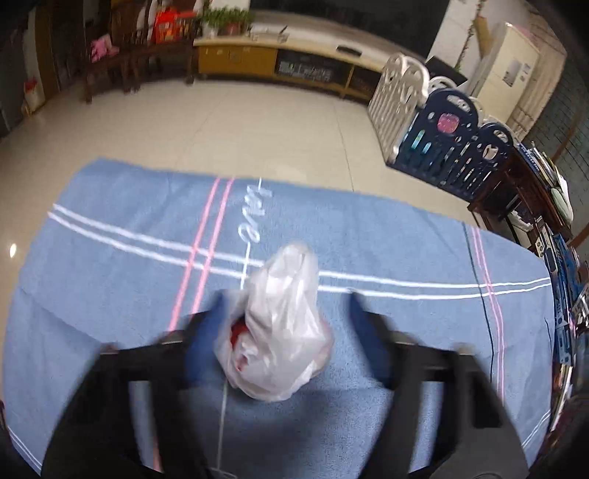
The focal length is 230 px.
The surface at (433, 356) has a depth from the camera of 2.4 inches.
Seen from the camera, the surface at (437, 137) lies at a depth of 35.1 inches.
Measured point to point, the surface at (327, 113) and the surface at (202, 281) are 60.7 inches apart.
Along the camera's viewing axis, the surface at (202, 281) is 6.6 inches out.
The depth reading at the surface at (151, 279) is 6.2 inches.
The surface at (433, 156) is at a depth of 39.1 inches.
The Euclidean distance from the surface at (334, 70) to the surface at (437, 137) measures 39.9 inches.
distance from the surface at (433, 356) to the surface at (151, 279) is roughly 7.5 inches
